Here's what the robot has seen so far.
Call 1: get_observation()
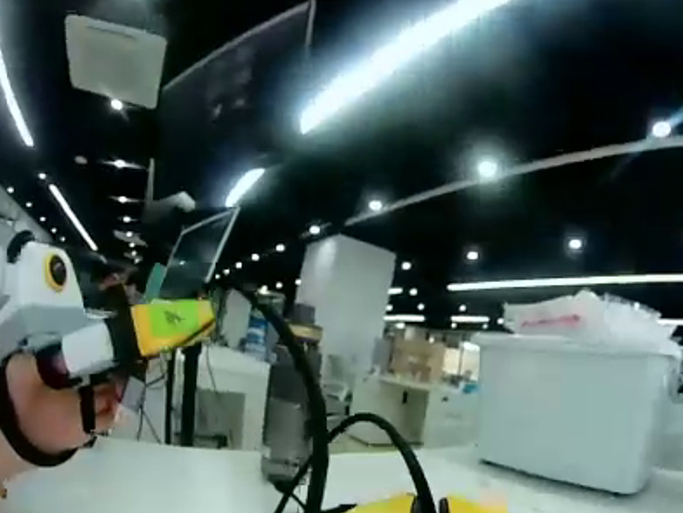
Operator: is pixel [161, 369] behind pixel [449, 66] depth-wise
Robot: No
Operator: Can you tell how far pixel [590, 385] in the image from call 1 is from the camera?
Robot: 0.49 meters
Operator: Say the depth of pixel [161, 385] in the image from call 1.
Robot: 1.61 meters
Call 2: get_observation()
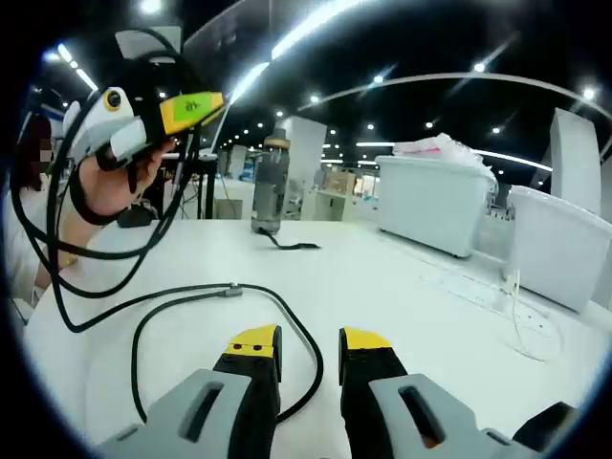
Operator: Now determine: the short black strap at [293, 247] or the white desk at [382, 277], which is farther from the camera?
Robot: The short black strap
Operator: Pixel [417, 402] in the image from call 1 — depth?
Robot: 3.66 meters
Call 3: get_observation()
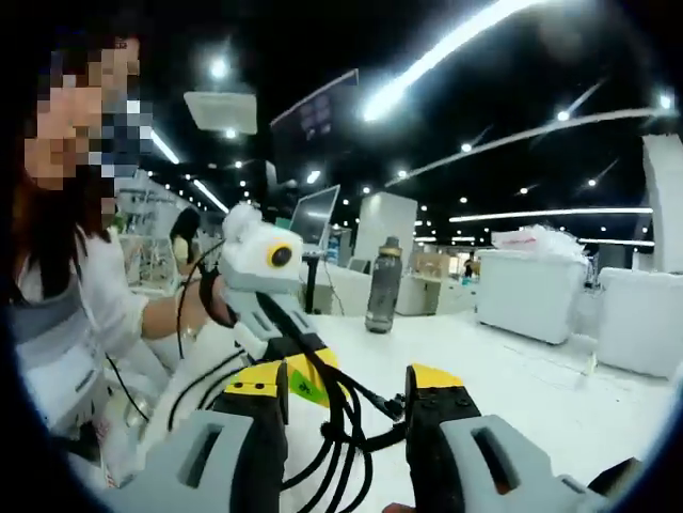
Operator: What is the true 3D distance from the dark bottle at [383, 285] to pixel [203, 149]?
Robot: 4.94 meters
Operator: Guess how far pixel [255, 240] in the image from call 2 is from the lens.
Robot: 0.40 meters
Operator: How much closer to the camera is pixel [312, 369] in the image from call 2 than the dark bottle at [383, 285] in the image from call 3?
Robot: 0.42 meters
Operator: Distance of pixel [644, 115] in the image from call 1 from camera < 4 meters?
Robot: Yes
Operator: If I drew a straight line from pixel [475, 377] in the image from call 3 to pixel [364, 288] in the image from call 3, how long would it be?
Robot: 2.11 meters
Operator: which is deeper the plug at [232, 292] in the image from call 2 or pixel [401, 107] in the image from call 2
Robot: Pixel [401, 107] in the image from call 2
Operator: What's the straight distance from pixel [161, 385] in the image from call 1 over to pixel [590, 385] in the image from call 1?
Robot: 1.80 meters
